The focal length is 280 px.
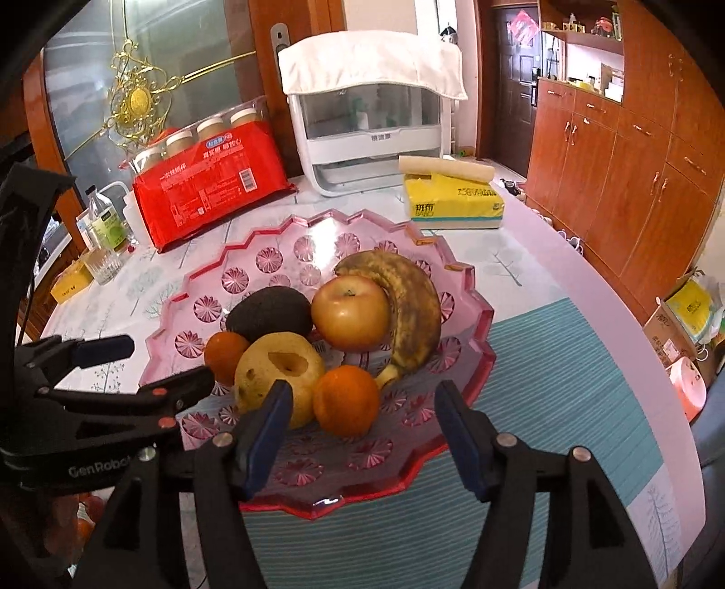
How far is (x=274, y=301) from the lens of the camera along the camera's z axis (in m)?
0.221

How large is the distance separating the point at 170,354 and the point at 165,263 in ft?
1.002

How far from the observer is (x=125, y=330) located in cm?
29.9

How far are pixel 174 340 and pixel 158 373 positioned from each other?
3.9 cm

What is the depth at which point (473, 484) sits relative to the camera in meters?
0.062

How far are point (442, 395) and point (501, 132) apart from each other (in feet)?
10.716

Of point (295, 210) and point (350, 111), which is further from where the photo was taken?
point (295, 210)

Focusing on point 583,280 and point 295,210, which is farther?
point 295,210

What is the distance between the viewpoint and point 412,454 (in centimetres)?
12.5

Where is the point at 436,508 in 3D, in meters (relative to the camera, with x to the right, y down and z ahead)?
(0.051, 0.137, 0.153)

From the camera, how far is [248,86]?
42.0 centimetres

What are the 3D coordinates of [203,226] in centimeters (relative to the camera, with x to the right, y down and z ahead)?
(-29.2, -15.7, 42.7)

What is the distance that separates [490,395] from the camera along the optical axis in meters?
0.204

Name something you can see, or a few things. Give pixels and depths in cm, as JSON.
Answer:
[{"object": "orange", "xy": [346, 399], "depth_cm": 15.7}]

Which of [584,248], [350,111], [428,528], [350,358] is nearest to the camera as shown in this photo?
[428,528]

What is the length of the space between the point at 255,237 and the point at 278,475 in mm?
236

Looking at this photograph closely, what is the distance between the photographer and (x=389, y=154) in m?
0.404

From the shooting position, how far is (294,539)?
0.144 m
